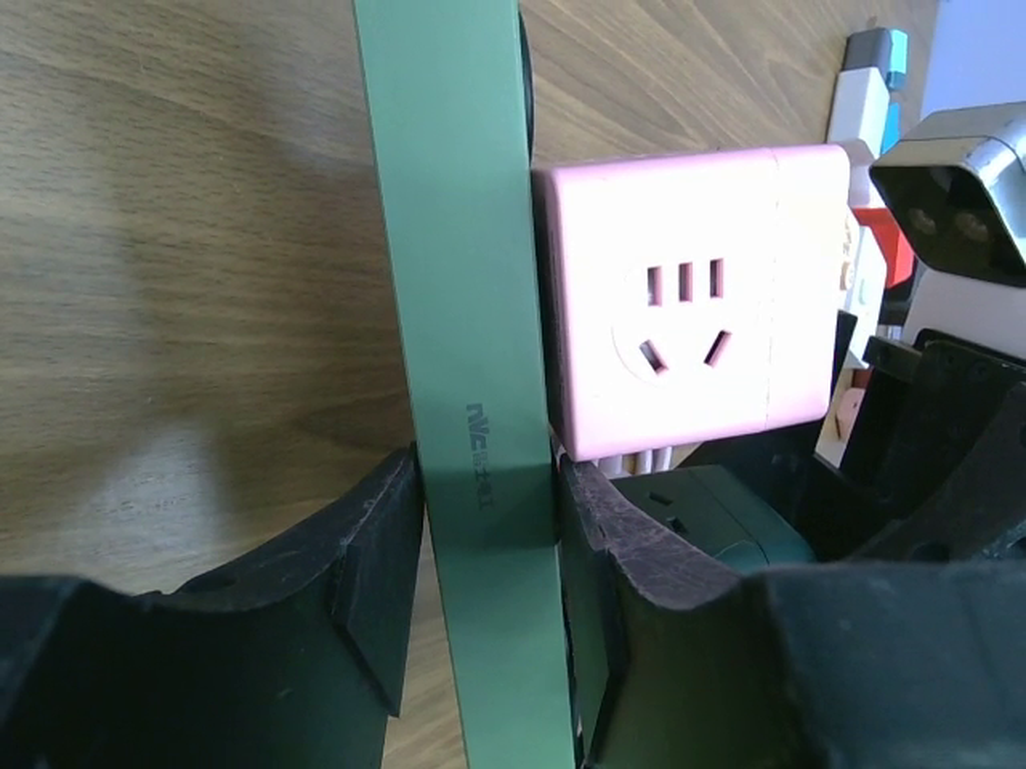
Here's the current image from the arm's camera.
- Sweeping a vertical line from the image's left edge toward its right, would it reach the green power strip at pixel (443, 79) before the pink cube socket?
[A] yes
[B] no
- A
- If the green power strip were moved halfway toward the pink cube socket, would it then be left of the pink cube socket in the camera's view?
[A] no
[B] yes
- B
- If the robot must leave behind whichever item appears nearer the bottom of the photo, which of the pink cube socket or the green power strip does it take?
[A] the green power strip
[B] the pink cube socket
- A
